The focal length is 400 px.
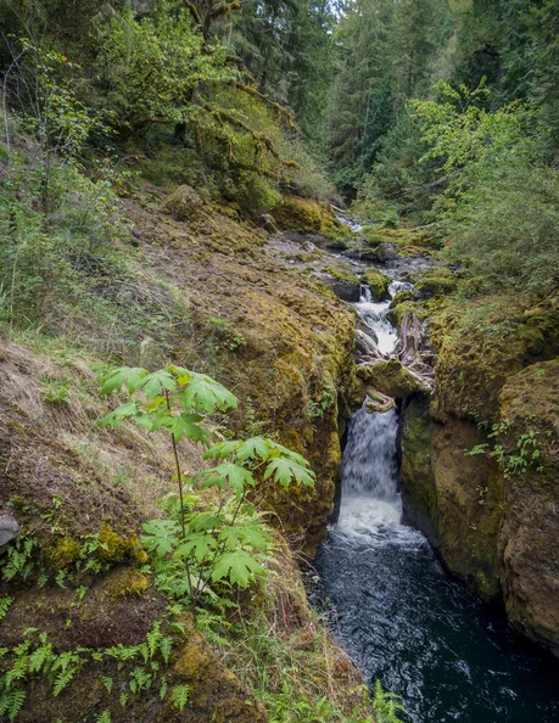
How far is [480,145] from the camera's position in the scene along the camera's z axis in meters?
10.2

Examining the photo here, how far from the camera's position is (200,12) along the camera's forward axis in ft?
36.2

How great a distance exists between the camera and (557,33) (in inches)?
294

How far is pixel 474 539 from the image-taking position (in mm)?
6024

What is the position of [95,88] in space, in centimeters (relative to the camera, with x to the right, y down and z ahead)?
(-365, -544, 802)

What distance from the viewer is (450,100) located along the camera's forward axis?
19.4m

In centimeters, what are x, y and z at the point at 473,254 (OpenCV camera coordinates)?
(376, -207, 786)

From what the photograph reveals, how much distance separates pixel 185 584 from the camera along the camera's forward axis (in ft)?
6.14

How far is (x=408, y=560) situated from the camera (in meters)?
6.62

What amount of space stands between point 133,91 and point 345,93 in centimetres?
2722

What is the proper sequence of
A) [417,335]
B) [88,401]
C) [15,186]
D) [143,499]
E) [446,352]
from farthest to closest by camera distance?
[417,335] > [446,352] > [15,186] > [88,401] > [143,499]

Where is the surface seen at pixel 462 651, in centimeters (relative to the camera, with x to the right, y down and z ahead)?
(234, 372, 520)

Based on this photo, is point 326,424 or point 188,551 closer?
point 188,551

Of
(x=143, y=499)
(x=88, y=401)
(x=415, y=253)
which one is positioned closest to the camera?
(x=143, y=499)

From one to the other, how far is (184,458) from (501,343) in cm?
532

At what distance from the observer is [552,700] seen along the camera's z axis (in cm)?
474

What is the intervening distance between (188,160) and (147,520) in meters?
10.2

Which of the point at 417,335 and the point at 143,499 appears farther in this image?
the point at 417,335

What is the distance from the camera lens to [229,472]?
165 cm

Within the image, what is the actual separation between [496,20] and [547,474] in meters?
19.4

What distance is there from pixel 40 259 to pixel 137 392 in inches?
61.5

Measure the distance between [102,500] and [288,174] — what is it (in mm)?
14455

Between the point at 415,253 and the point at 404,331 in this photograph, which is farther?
the point at 415,253
